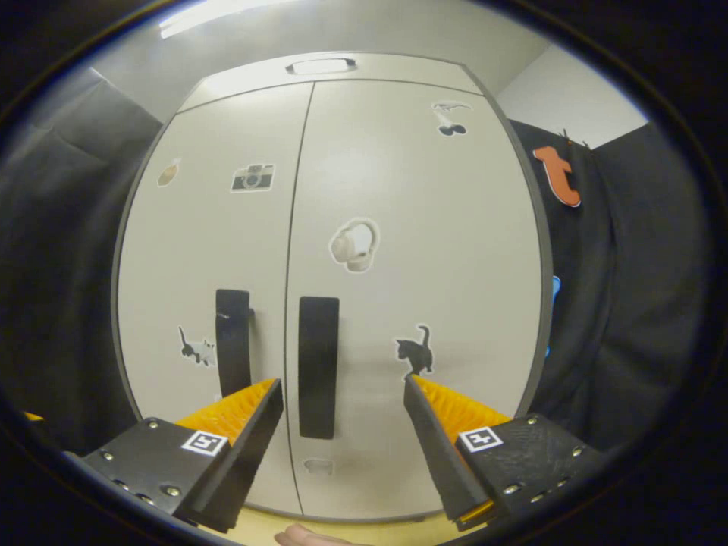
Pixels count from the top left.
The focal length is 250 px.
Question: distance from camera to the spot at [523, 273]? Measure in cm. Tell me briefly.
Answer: Approximately 19.6 centimetres.

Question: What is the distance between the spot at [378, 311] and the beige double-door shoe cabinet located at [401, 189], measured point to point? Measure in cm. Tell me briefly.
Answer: Roughly 12.2 centimetres.

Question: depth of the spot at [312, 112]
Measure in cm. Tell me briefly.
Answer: 21.7 centimetres, roughly.

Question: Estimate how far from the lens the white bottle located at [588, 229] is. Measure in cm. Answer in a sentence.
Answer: This photo doesn't show any white bottle.

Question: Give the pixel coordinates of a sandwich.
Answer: The camera can't see the sandwich from here.

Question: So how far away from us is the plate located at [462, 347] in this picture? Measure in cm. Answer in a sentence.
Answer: No plate in view, so I can't say.

